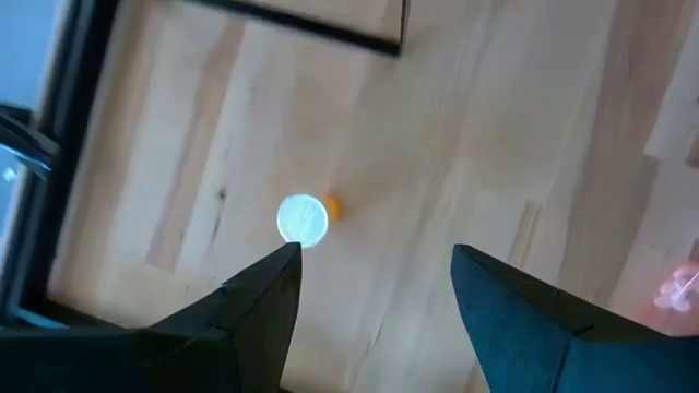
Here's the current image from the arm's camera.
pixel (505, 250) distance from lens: 9.3 in
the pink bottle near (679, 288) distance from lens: 8.8 in
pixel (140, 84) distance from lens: 10.2 in
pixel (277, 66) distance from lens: 9.7 in
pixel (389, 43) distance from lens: 9.3 in
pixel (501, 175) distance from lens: 9.2 in
